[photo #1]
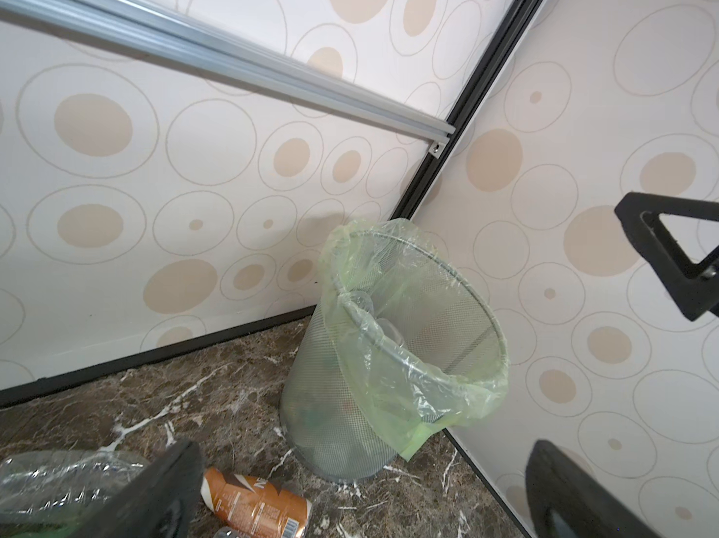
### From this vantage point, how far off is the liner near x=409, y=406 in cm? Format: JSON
{"value_cm": 31.6}

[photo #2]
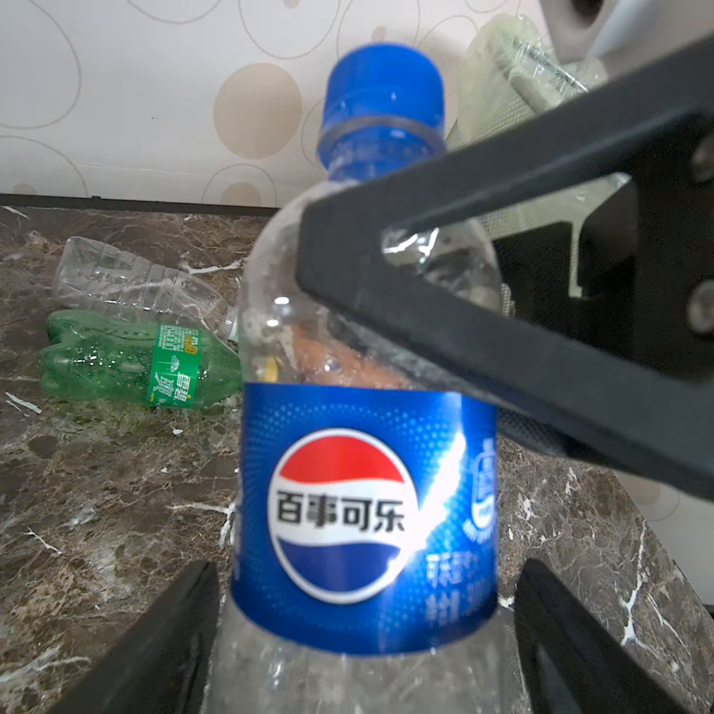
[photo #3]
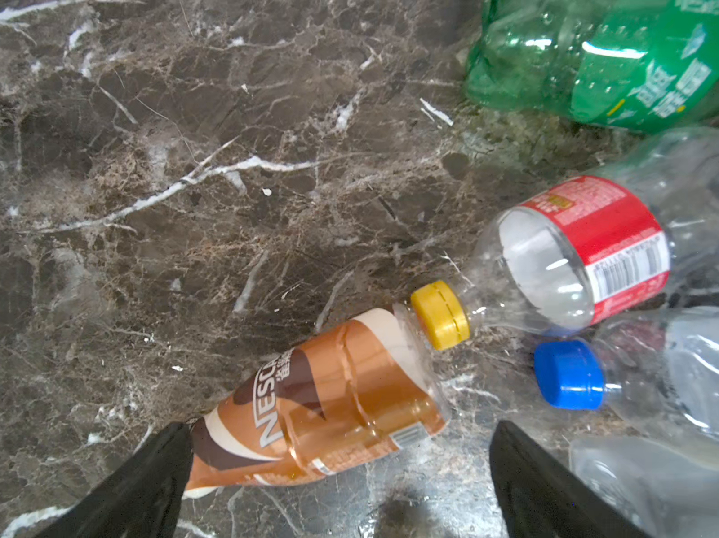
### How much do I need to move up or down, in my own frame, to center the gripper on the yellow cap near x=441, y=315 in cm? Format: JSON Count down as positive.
{"down_cm": -0.7}

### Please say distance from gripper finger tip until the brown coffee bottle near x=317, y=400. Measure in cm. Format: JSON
{"value_cm": 3.6}

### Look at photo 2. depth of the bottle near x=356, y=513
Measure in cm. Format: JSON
{"value_cm": 6.8}

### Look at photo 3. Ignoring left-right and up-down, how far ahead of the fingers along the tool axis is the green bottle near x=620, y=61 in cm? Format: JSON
{"value_cm": 9.7}

